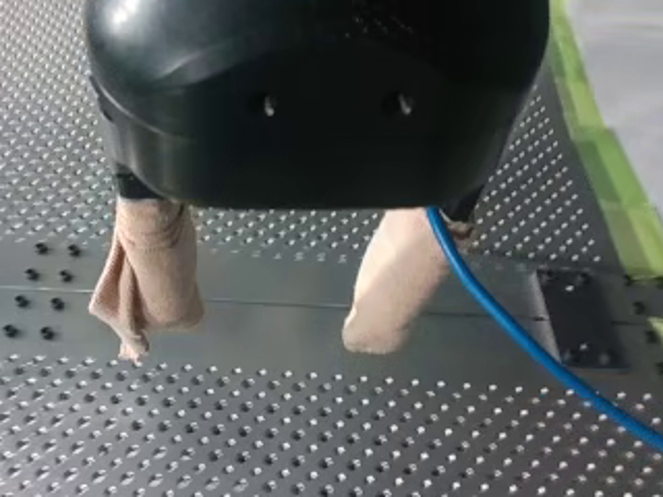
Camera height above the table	44.0 centimetres.
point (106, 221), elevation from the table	0.0 centimetres.
